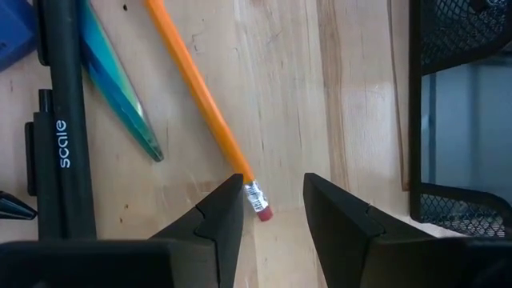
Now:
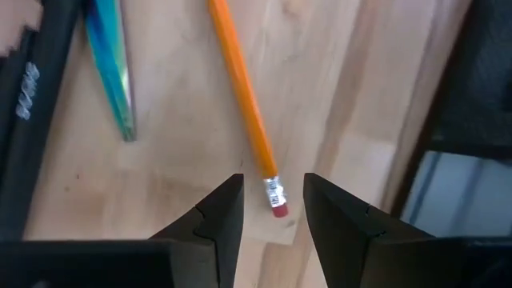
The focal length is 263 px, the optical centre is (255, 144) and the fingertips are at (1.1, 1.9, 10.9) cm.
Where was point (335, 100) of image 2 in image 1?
[324, 61]
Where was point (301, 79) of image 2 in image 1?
[287, 53]
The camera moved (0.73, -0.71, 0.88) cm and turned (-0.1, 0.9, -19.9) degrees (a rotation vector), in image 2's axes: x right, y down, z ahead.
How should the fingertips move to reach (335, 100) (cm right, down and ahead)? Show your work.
Match in image 1: (324, 61)
Lens distortion: small
Without the rotation = (324, 61) rotated by (0.1, -0.9, 19.9) degrees = (344, 89)
Parallax in y = 89 − 100 = -11 px
Pixels from centre = 89 − 144 = -55 px
Depth = (focal length × move down − pixels from centre × move ahead) ÷ parallax = (263 × (-0.71) − (-55) × 0.88) ÷ (-11) = (-186.73 − (-48.4)) ÷ (-11) = -138.33 ÷ (-11) = 12.6 cm
Right of the camera = (x − centre x) × depth ÷ focal length = (335 − 255) × 12.6 ÷ 263 = 3.8 cm
Down from the camera = (y − centre y) × depth ÷ focal length = (100 − 144) × 12.6 ÷ 263 = -2.1 cm
Offset = (right, down, depth) − fingertips = (3.8, -2.1, 12.6) − (1.1, 1.9, 10.9) = (2.7, -4.0, 1.7) cm
Is that point where the fingertips would close? no
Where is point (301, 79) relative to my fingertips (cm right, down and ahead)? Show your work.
Match in image 1: (287, 53)
Lens distortion: small
Without the rotation = (287, 53) rotated by (0.1, -0.9, 19.9) degrees = (312, 68)
Parallax in x = 312 − 301 = 11 px
Pixels from centre = 312 − 255 = 57 px
Depth = (focal length × move right − pixels from centre × move ahead) ÷ parallax = (263 × 0.73 − 57 × 0.88) ÷ 11 = (191.99 − 50.16) ÷ 11 = 141.83 ÷ 11 = 12.9 cm
Right of the camera = (x − centre x) × depth ÷ focal length = (301 − 255) × 12.9 ÷ 263 = 2.3 cm
Down from the camera = (y − centre y) × depth ÷ focal length = (79 − 144) × 12.9 ÷ 263 = -3.2 cm
Offset = (right, down, depth) − fingertips = (2.3, -3.2, 12.9) − (1.1, 1.9, 10.9) = (1.2, -5.1, 2.0) cm
Is that point where the fingertips would close? no
